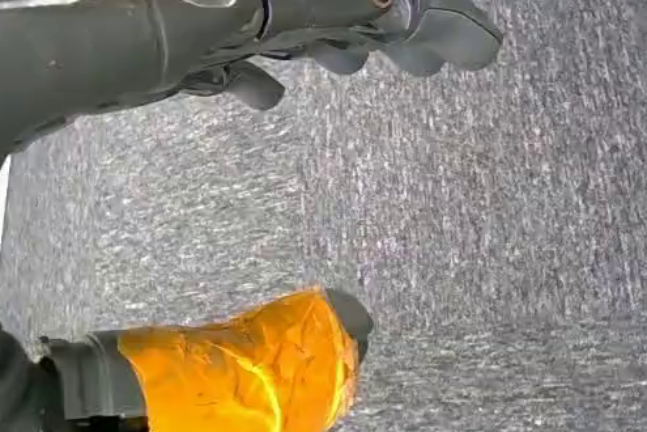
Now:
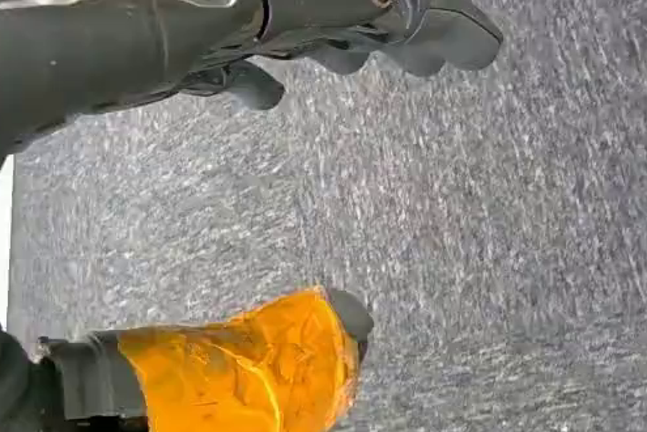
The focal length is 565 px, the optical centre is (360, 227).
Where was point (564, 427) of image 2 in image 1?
[538, 420]
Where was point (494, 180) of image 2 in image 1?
[500, 169]
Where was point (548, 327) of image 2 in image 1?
[534, 322]
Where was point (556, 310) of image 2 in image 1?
[544, 307]
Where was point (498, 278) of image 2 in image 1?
[492, 268]
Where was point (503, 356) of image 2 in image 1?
[488, 345]
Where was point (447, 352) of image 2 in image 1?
[433, 335]
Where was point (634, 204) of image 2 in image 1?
[636, 211]
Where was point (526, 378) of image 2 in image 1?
[506, 369]
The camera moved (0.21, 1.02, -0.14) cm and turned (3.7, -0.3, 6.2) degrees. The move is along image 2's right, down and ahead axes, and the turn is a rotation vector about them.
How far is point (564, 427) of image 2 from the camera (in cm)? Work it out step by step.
In image 1: (538, 420)
Lens distortion: small
Without the rotation = (538, 420) rotated by (-3.7, 0.3, -6.2) degrees = (568, 441)
Shift in y = 441 - 427 = 14 px
Pixels from centre = 441 - 227 = 214 px
Depth = (focal length * move down - pixels from centre * move ahead) / shift = (565 * 1.02 - 214 * (-0.14)) / 14 = (576.3 - (-29.96)) / 14 = 606.26 / 14 = 43.3 cm
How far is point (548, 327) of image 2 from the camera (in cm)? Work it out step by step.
In image 1: (534, 322)
Lens distortion: small
Without the rotation = (534, 322) rotated by (-3.7, 0.3, -6.2) degrees = (551, 340)
Shift in y = 340 - 327 = 13 px
Pixels from centre = 340 - 227 = 113 px
Depth = (focal length * move down - pixels from centre * move ahead) / shift = (565 * 1.02 - 113 * (-0.14)) / 13 = (576.3 - (-15.82)) / 13 = 592.12 / 13 = 45.5 cm
